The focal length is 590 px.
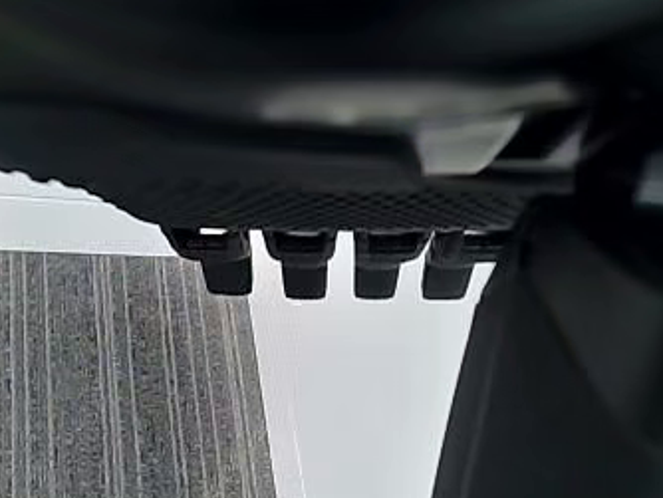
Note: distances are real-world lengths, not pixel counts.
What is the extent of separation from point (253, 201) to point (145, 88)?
0.058ft

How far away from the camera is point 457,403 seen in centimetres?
6.3

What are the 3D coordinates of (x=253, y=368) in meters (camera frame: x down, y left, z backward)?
(0.137, 0.091, -0.676)

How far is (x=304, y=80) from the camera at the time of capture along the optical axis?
53 mm

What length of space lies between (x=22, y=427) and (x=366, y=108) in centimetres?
62.1

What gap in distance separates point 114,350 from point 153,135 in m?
0.627

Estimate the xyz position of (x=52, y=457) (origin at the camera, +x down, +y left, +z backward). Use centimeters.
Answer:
(20.3, 27.4, -55.6)

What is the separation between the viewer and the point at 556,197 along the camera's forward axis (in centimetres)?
5.8

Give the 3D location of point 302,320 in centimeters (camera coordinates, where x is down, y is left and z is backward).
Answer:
(6.6, 2.6, -54.6)

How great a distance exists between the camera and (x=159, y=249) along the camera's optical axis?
0.703 meters

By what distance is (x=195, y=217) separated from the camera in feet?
0.246

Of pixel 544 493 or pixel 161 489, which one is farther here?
pixel 161 489

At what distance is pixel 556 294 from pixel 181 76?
0.036m

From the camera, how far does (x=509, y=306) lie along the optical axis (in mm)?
55

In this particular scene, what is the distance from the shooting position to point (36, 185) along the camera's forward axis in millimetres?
581

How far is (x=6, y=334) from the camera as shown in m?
0.603

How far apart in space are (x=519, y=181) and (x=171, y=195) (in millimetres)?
36

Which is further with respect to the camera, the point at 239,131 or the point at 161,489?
the point at 161,489

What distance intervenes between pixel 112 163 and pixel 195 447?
23.69 inches

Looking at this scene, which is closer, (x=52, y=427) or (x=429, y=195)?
(x=429, y=195)

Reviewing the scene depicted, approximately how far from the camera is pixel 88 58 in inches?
2.08
